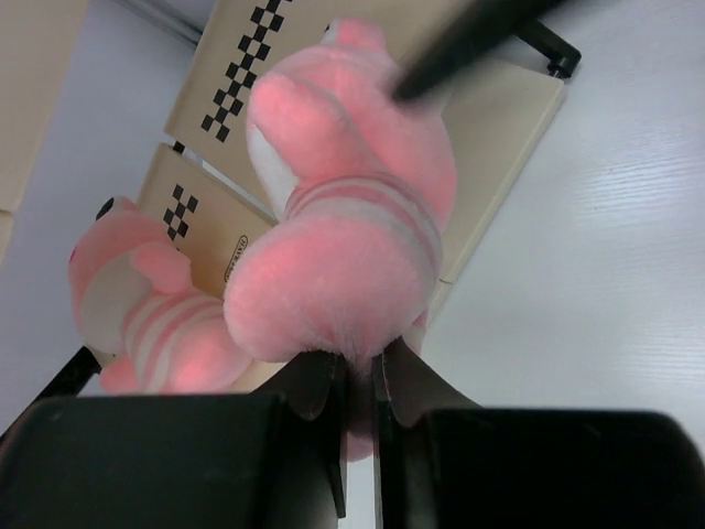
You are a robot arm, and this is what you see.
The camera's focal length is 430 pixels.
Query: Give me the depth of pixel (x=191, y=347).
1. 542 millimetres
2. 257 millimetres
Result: 2
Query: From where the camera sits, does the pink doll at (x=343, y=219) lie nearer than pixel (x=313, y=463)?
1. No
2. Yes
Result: 1
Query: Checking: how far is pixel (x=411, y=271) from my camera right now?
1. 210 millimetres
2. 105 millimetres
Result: 2
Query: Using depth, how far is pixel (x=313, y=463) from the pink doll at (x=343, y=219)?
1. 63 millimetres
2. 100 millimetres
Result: 1
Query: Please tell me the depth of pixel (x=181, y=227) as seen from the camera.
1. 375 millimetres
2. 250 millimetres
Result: 1
